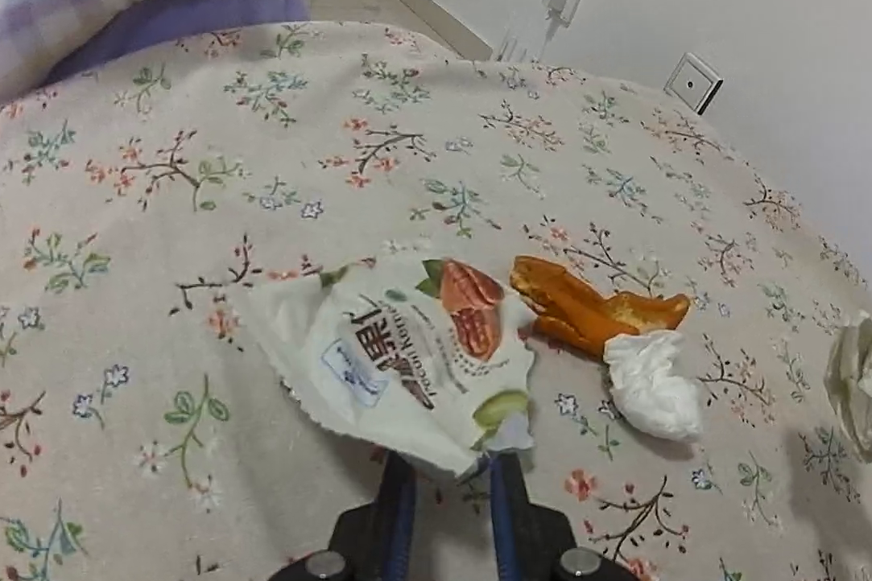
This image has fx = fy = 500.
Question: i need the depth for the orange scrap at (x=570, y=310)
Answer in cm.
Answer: 17.9 cm

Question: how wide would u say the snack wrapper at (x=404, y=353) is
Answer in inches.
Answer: 3.2 in

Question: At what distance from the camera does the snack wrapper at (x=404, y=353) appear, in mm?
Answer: 130 mm

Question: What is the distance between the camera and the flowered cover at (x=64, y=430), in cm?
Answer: 11.5 cm

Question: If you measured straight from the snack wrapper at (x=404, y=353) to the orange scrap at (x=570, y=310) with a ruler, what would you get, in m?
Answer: 0.075 m

